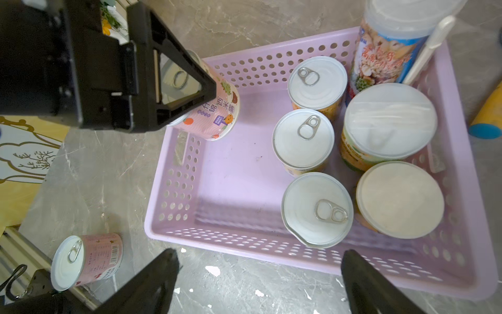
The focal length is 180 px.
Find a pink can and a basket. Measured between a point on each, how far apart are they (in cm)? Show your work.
Pink can: at (87, 257), depth ≈ 28.1 cm
Basket: at (220, 184), depth ≈ 30.8 cm
Difference in the image plane ≈ 23.2 cm
Depth difference = 30.8 − 28.1 = 2.7 cm
Total distance = √(difference in the image plane² + depth difference²) = √(23.2² + 2.7²) = 23.4 cm
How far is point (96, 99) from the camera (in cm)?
9.4
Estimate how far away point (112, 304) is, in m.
0.062
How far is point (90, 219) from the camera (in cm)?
38.2
